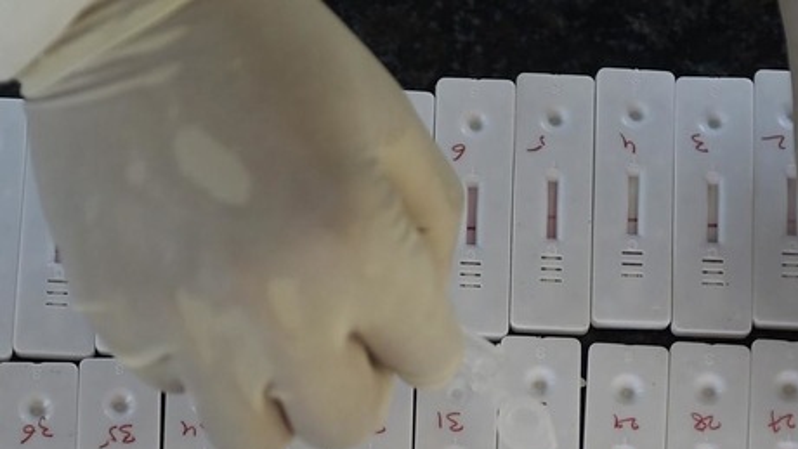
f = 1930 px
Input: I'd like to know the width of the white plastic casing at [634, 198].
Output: About 2.0 cm.
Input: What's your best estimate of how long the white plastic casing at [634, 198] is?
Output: About 6.9 cm.
